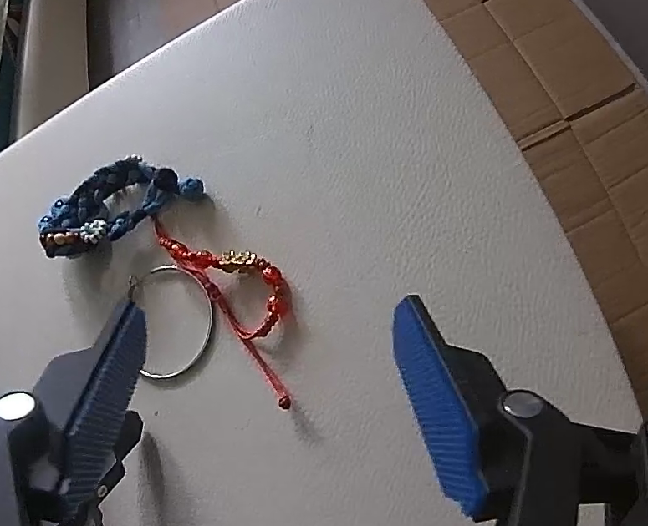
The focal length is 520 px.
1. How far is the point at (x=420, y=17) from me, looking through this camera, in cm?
21.5
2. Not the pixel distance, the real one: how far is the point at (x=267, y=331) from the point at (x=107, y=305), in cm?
9.0
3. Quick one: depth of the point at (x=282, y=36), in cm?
24.2
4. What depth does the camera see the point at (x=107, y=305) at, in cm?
23.5
